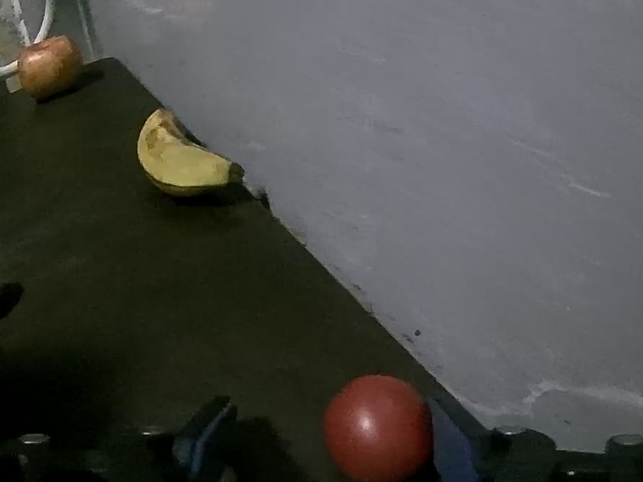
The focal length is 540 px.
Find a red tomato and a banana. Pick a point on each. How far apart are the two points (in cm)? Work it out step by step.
Red tomato: at (377, 424), depth ≈ 13.1 cm
Banana: at (177, 166), depth ≈ 26.7 cm
Offset in the image plane ≈ 13.1 cm
Depth offset = 26.7 - 13.1 = 13.6 cm
Total distance = √(offset in the image plane² + depth offset²) = √(13.1² + 13.6²) = 18.9 cm
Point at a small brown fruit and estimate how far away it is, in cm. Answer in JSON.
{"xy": [53, 63], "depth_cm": 42.9}
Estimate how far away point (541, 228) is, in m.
0.121
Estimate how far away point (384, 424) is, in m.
0.131
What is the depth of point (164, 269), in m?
0.241
